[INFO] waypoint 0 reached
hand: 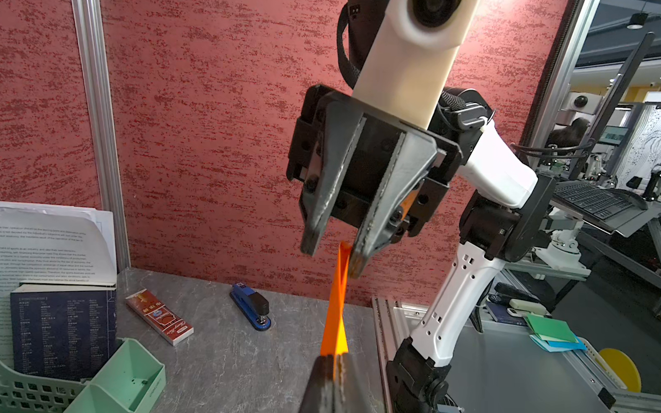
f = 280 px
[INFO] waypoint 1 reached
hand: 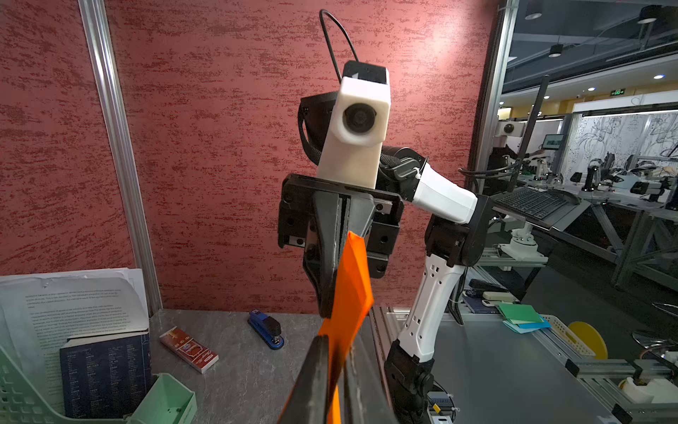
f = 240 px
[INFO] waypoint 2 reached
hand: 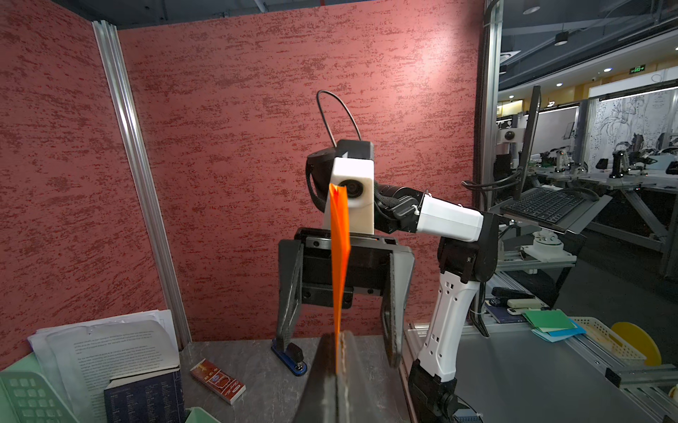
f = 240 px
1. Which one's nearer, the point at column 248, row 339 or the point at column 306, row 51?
point at column 306, row 51
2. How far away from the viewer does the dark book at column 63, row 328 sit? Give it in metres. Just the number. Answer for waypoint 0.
0.449
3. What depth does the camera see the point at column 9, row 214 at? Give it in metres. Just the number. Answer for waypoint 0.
0.421
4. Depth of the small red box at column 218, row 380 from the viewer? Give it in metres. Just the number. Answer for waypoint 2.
0.670
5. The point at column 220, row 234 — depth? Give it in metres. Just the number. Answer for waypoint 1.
0.764
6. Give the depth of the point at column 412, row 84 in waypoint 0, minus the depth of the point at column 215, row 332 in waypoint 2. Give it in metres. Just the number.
-0.709
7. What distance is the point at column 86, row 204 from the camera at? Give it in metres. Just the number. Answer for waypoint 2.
0.576
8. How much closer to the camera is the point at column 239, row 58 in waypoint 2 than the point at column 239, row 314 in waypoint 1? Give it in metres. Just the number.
0.126
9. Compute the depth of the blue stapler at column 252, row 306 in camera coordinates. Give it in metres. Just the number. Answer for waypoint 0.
0.687
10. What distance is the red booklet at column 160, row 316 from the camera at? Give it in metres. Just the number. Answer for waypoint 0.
0.650
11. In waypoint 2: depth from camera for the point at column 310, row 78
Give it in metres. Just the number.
0.678
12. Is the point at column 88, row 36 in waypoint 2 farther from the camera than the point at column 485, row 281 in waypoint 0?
Yes.
